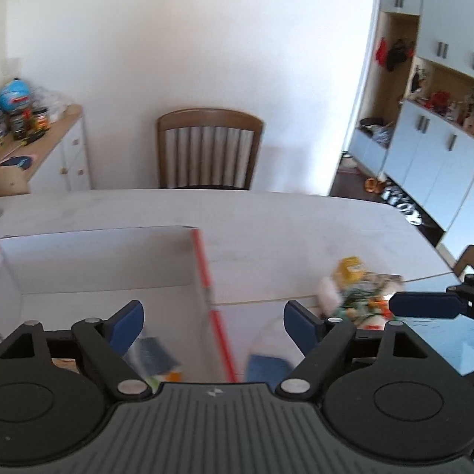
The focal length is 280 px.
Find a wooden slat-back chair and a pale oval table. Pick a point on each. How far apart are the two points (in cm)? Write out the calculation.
Wooden slat-back chair: at (209, 148), depth ≈ 117.2 cm
Pale oval table: at (291, 228), depth ≈ 54.3 cm
Difference across the image ≈ 41.0 cm
Depth difference = 117.2 - 54.3 = 62.9 cm
Straight-line distance = sqrt(difference across the image^2 + depth difference^2) = sqrt(41.0^2 + 62.9^2) = 75.1 cm
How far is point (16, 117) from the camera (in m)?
0.72
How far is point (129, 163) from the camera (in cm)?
121.1
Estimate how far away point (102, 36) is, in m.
0.82
